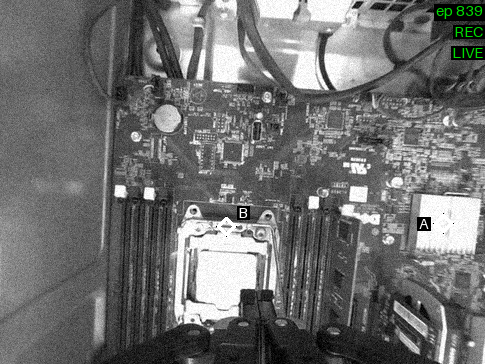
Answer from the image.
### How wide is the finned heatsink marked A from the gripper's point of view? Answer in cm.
4.8 cm

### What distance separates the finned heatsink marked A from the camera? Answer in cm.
21.7 cm

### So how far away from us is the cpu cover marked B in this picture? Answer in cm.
22.1 cm

